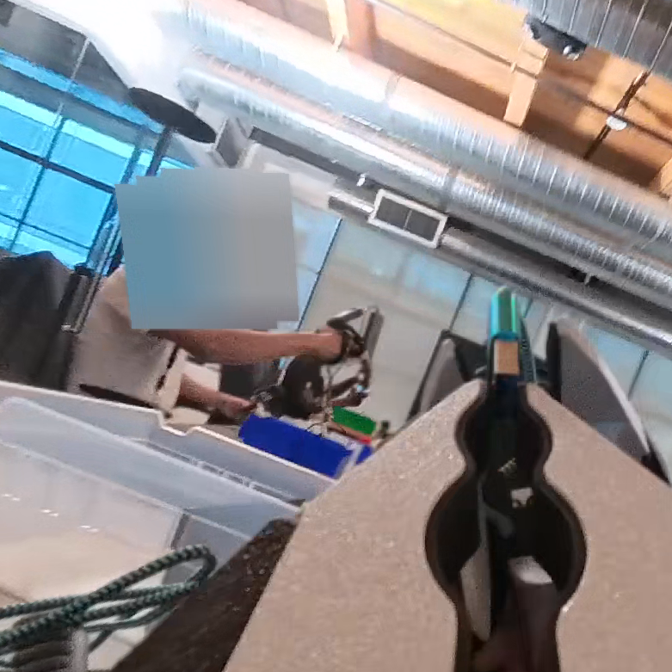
Query: I need the actual distance from the spot at pixel (35,2) to the spot at pixel (434,554), not the on-screen one. Answer in inches.
Result: 216.8 inches
Query: Okay, the spot at pixel (35,2) versus the spot at pixel (408,551): which one's closer to the camera?
Result: The spot at pixel (408,551)
Query: Let me check the distance from the spot at pixel (408,551) to the spot at pixel (311,514). Answer in inches.
Result: 0.6 inches
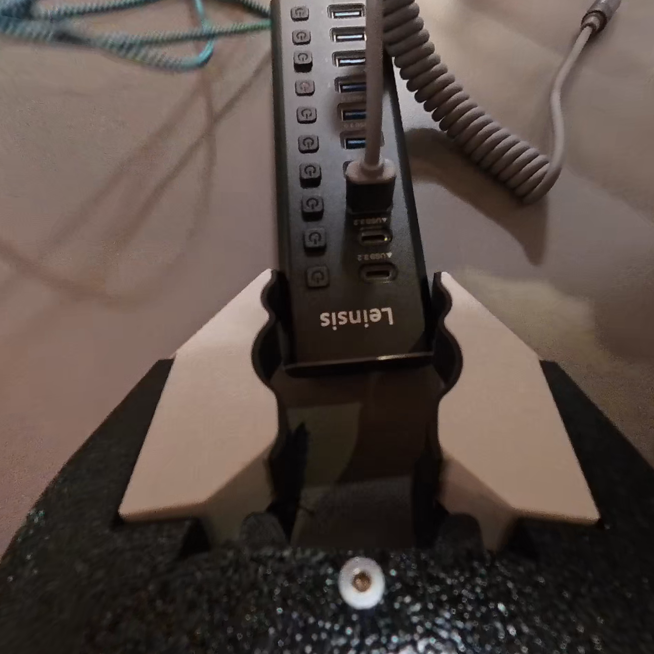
Query: I need the actual distance from the spot at pixel (446,508) to the spot at pixel (504,439), not the on-screen one. Answer in inches.
Result: 0.7 inches
Query: Okay, the spot at pixel (504,439) versus the spot at pixel (509,11): which one's closer to the camera?
Result: The spot at pixel (504,439)
Query: Let me check the distance from the spot at pixel (168,164) to the spot at pixel (620,36). Answer in inches.
Result: 9.0 inches
